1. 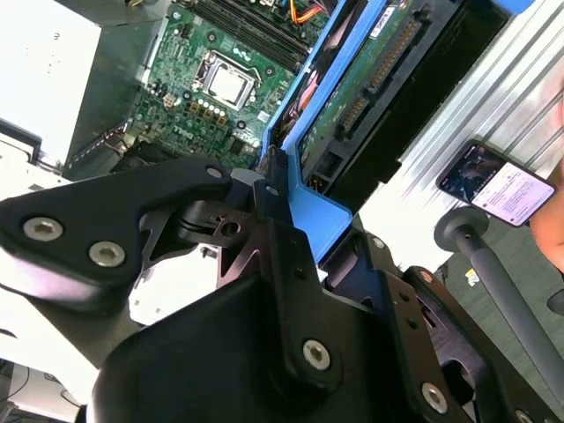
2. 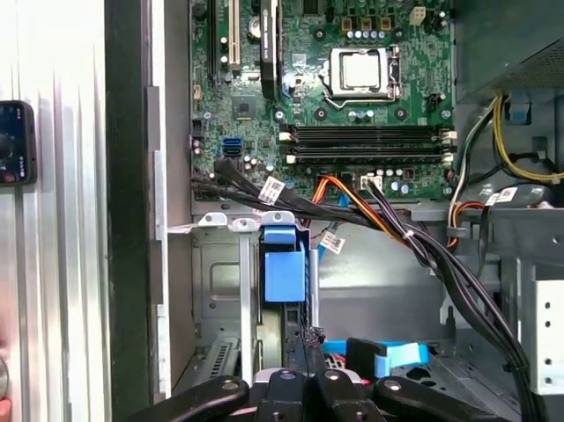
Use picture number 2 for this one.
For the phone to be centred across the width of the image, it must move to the right.
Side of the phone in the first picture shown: right.
